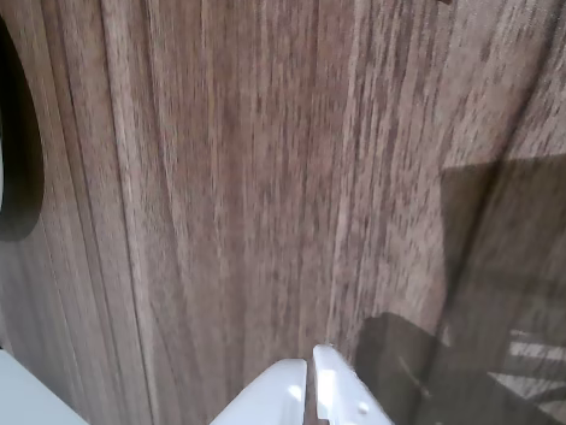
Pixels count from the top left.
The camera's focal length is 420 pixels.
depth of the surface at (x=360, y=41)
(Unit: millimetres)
About 114 mm.

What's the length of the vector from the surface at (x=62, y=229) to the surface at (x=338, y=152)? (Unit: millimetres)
About 197 mm.

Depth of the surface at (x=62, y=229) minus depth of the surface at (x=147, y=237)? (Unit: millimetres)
About 48 mm.

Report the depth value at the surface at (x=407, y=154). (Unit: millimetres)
About 117 mm.

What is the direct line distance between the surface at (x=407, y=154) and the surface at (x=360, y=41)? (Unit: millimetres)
About 33 mm.

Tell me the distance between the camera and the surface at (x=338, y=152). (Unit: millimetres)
About 129 mm.

